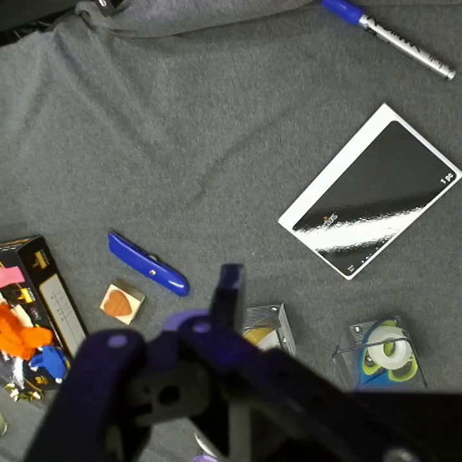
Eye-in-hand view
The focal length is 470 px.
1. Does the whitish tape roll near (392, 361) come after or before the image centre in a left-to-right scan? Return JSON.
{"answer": "after"}
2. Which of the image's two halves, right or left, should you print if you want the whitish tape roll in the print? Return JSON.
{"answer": "right"}
